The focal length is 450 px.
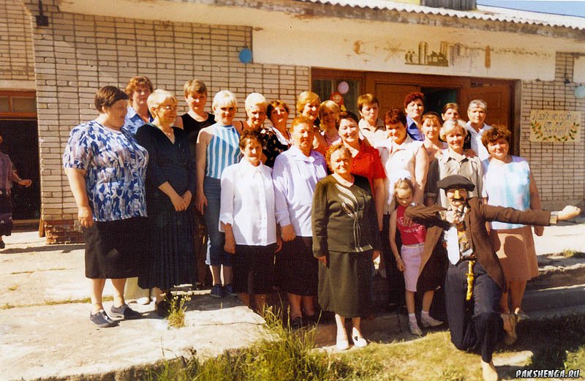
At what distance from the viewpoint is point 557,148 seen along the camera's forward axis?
359 inches

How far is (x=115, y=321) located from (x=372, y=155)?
91.7 inches

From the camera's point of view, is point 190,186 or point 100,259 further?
point 190,186

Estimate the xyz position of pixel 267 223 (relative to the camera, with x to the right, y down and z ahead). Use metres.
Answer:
(-0.20, 0.26, 3.51)

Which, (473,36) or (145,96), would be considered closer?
(145,96)

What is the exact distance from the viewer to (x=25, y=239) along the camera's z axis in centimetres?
721

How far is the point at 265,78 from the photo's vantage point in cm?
709

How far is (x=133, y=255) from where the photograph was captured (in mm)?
3180

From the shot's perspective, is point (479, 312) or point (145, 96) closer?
point (479, 312)

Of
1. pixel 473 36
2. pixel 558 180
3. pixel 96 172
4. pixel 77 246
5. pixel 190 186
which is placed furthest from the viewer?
pixel 558 180

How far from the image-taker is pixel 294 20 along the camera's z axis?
6.62 meters

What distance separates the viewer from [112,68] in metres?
6.29

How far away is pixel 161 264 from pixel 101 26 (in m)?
4.26

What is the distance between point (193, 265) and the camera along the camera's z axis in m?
3.53

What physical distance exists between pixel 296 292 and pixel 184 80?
4228 millimetres

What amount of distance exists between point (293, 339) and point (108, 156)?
174cm

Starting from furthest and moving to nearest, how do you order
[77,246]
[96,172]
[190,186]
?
1. [77,246]
2. [190,186]
3. [96,172]

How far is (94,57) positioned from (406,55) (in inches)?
197

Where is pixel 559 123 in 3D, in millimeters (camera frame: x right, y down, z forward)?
(5362, -1353, 9055)

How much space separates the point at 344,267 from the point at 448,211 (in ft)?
2.96

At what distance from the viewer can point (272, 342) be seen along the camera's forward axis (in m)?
2.88

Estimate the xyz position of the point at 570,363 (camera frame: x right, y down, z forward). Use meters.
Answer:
(2.09, 1.30, 3.38)

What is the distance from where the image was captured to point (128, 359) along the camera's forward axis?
263 cm
